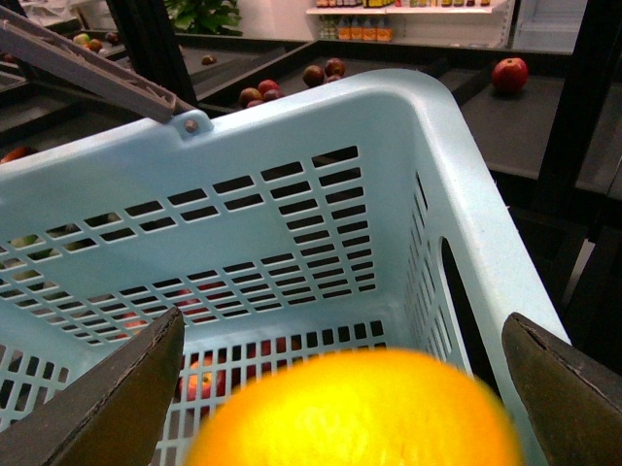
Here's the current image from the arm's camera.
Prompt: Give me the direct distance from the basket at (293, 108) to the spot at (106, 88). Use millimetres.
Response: 88 mm.

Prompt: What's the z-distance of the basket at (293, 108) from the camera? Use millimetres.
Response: 201 mm.

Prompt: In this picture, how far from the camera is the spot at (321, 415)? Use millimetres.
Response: 90 mm.

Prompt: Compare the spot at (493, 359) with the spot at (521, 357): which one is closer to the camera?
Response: The spot at (521, 357).

